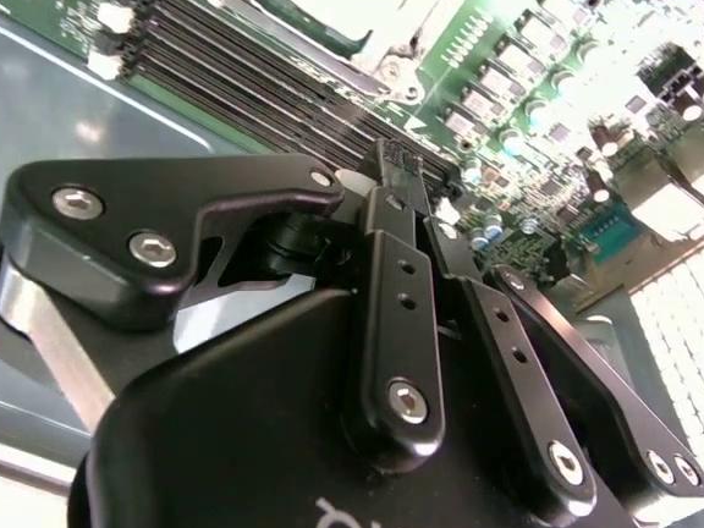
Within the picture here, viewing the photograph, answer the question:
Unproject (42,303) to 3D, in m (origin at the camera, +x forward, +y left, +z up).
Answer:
(0.072, 0.047, -0.006)

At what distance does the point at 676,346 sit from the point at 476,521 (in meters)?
0.148

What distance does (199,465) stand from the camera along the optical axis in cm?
5.6

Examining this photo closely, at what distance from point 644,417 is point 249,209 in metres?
0.093

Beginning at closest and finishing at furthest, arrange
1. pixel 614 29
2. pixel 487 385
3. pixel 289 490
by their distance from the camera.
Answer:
pixel 289 490 → pixel 487 385 → pixel 614 29

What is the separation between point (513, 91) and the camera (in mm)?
188

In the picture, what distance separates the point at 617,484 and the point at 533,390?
1.04 inches

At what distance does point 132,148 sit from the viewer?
0.634 feet

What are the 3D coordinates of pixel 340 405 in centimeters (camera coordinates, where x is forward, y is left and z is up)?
(7.2, 0.2, -2.1)

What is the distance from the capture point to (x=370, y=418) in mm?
65

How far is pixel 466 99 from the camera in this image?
7.38 inches

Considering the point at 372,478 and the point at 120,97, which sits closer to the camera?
the point at 372,478

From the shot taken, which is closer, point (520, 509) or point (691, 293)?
point (520, 509)

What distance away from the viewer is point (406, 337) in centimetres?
8.1

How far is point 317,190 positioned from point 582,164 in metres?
0.144

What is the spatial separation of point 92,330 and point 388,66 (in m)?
0.149

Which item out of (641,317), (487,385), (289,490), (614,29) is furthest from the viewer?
(641,317)

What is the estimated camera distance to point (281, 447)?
6.2cm

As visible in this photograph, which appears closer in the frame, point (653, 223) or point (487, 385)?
point (487, 385)

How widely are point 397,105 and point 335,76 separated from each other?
1.10 inches

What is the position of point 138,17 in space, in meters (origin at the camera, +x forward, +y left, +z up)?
(0.177, 0.079, 0.091)

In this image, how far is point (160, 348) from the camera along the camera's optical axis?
0.244 ft

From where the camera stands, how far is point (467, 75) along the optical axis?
0.187 metres
